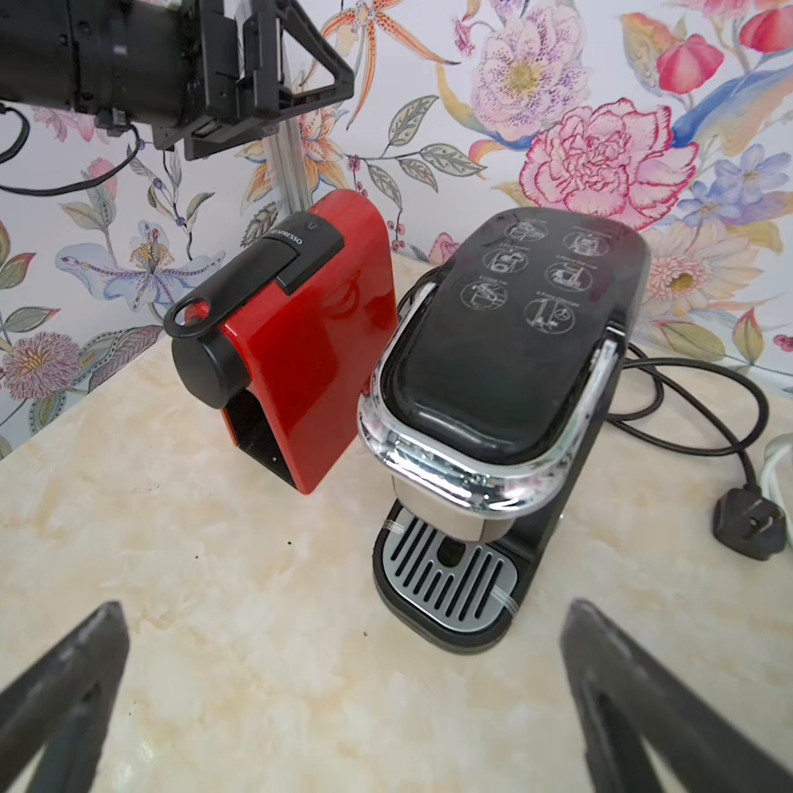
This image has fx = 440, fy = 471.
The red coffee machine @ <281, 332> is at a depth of 0.323 m.
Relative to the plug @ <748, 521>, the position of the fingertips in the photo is lower.
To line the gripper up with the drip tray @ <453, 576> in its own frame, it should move 0.085 m to the right and 0.199 m down.
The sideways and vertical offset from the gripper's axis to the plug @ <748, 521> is 0.322 m to the right and 0.165 m down.
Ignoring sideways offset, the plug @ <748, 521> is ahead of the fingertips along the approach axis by 0.210 m.
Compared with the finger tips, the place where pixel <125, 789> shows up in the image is lower.
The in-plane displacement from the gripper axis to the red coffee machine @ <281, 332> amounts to 0.048 m to the left and 0.027 m down.
